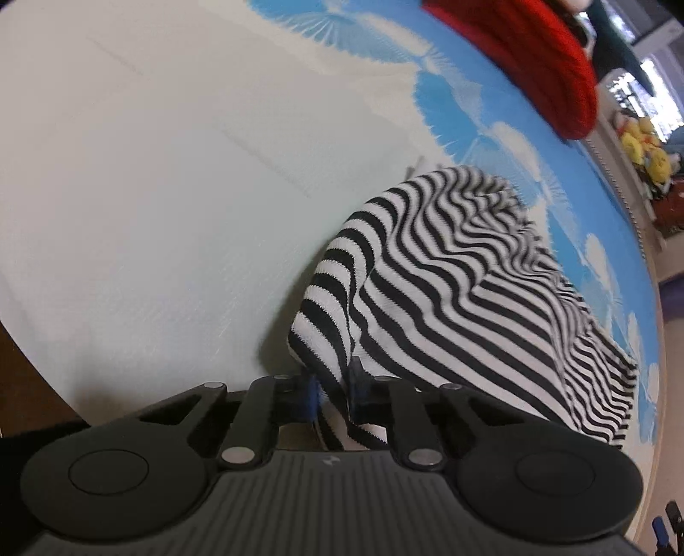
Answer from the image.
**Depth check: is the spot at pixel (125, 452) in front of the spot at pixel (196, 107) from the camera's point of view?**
yep

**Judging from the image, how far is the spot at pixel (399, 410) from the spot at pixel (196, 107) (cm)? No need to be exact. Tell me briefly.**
They're about 22 cm apart.

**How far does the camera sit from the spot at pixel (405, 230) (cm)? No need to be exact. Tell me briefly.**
20 cm or so.

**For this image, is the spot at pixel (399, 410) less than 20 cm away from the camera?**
yep

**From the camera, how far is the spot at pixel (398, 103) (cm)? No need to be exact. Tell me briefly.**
29 cm or so.

